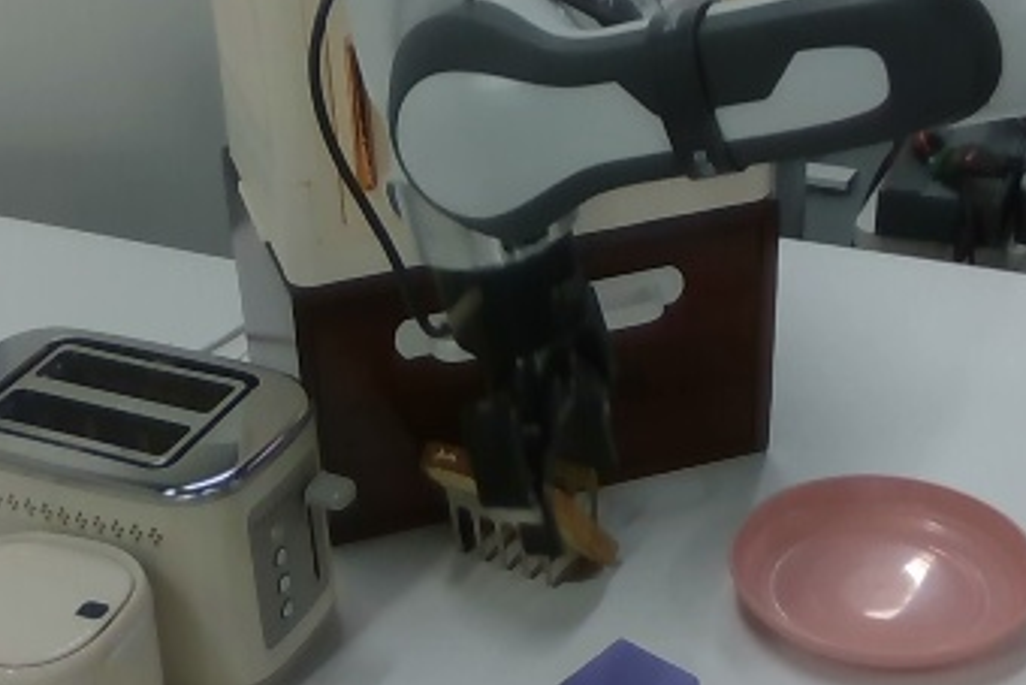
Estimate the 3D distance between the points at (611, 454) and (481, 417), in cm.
14.6
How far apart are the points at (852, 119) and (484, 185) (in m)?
0.155
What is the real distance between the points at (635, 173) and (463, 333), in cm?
22.6
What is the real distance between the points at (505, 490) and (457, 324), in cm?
9.0
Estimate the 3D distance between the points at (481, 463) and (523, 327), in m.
0.073
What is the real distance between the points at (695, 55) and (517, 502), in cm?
30.6
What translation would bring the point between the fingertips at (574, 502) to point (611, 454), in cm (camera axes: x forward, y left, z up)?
2.7, -2.4, 2.6
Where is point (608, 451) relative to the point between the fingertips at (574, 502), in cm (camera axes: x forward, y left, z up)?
2.7, -2.2, 2.8
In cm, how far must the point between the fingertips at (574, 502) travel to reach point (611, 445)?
4.6
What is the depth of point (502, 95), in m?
0.748
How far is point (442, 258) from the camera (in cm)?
92.6
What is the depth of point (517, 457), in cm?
93.9
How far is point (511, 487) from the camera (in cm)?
95.1
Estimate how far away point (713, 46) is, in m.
0.701
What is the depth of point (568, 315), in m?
0.944
